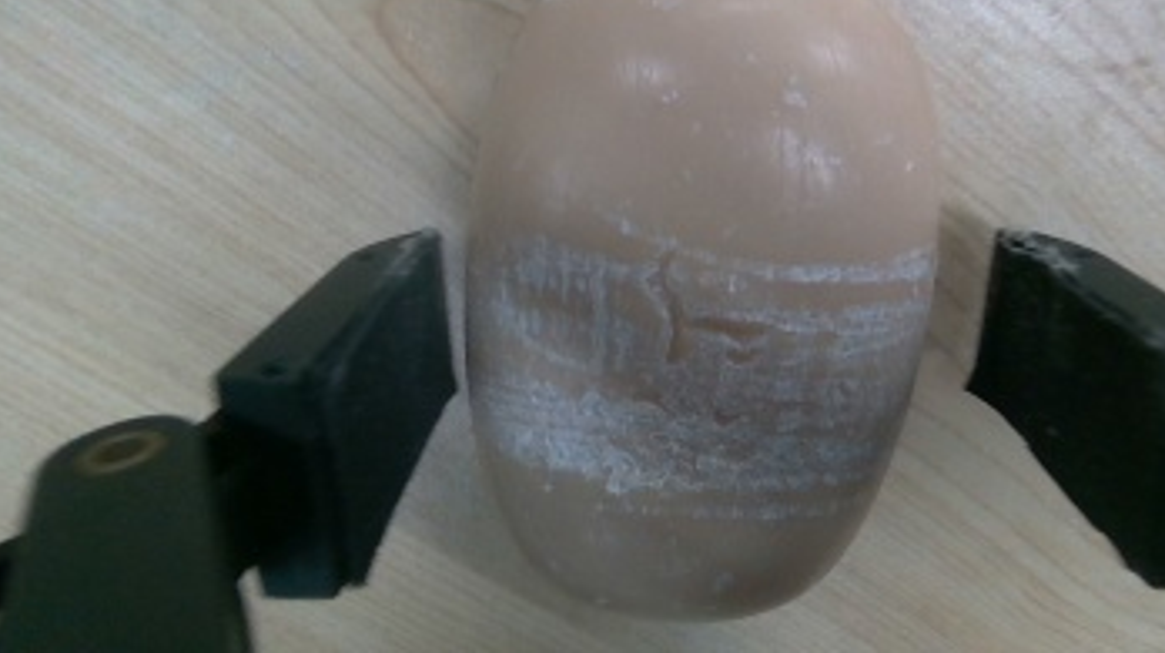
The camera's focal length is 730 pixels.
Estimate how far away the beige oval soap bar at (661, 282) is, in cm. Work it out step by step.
Physical size: about 5.1 cm
Endpoints: (466, 258), (925, 315)
Size in the image = sqrt((925 - 466)^2 + (315 - 258)^2) = 463 px
Depth = focal length * physical size / size in the image = 730 * 5.1 / 463 = 8.0 cm
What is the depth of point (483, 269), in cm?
7.8
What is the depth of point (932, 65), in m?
0.097
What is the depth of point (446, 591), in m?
0.131
